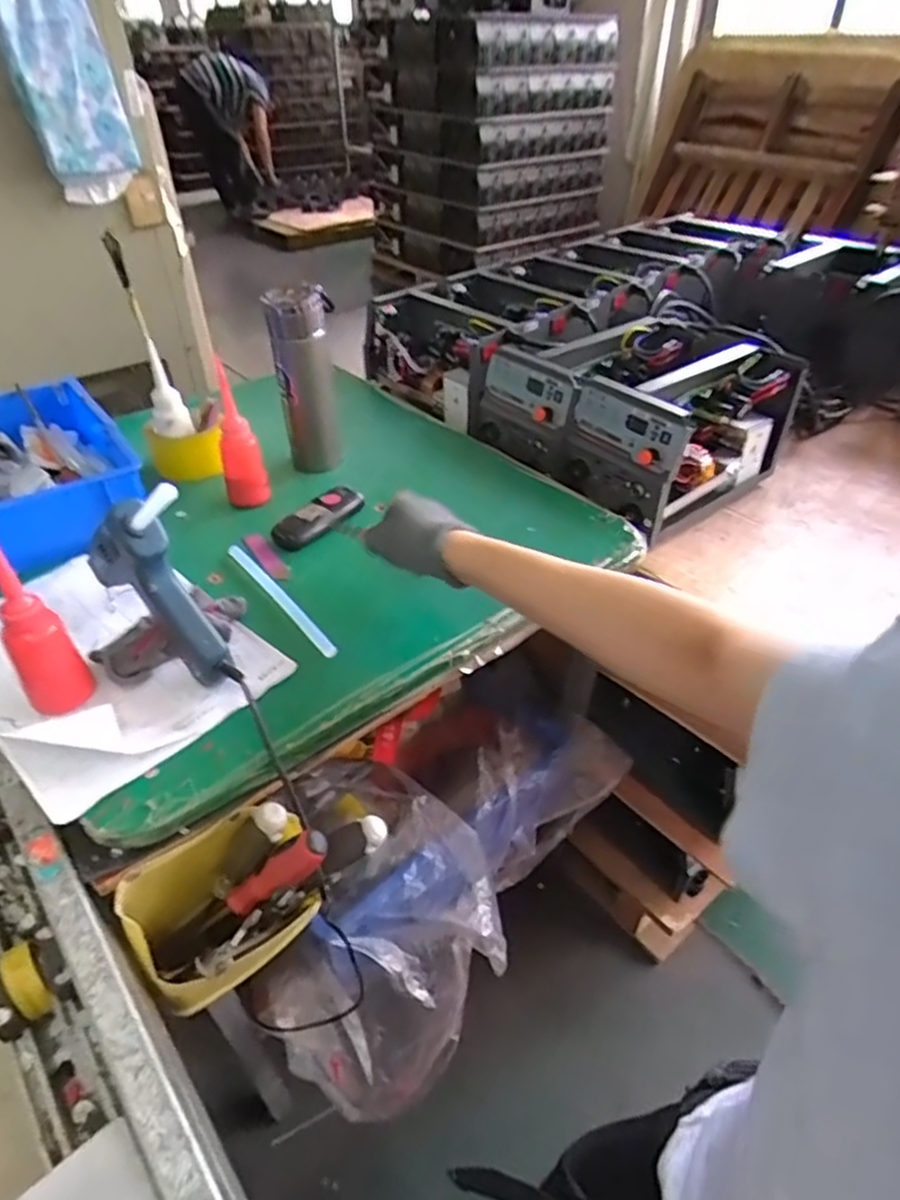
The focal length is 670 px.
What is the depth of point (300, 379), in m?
0.770
